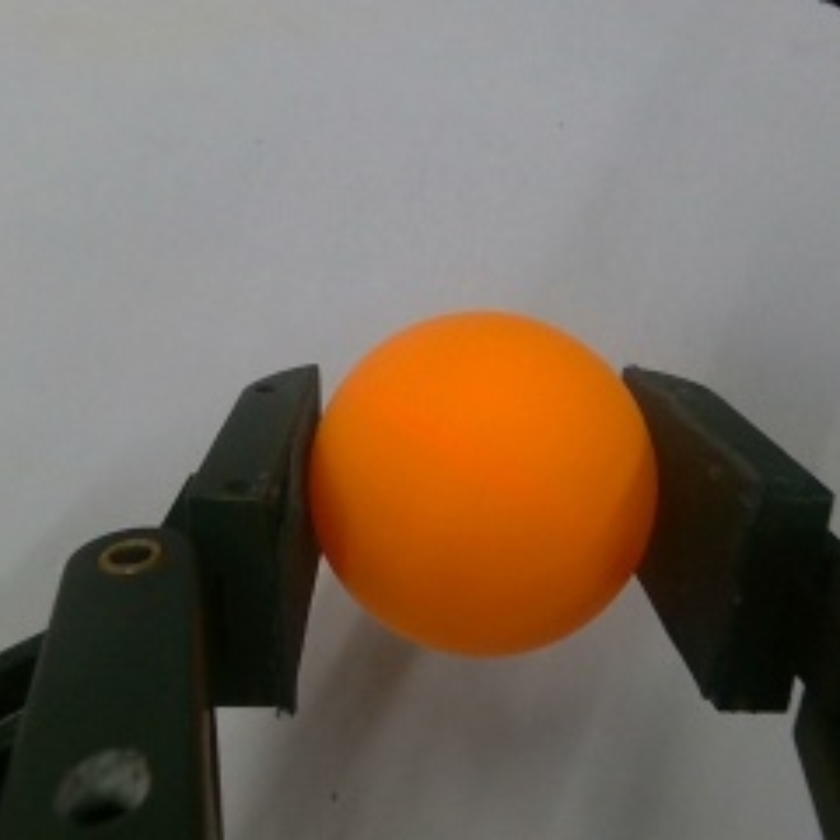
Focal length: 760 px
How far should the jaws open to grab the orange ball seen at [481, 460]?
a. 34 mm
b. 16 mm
a.
